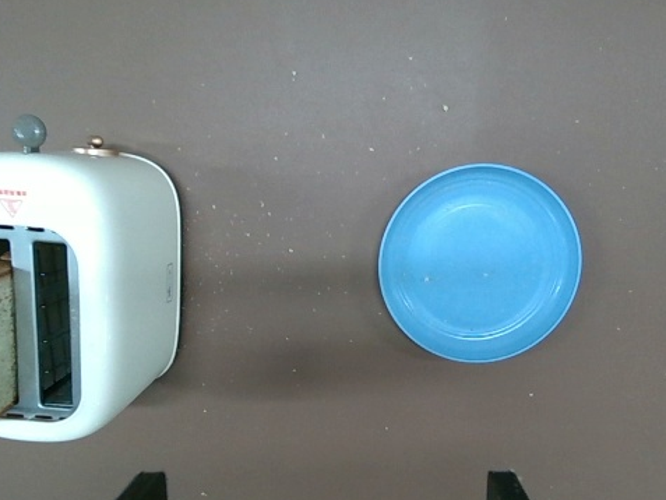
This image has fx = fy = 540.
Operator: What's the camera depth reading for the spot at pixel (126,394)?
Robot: approx. 45.0 cm
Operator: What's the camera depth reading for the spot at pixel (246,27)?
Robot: approx. 52.4 cm
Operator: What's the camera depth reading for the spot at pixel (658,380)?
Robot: approx. 55.6 cm
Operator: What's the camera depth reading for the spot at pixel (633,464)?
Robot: approx. 57.1 cm
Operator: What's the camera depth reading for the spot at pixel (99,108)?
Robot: approx. 54.3 cm
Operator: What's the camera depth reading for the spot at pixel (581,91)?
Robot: approx. 51.7 cm
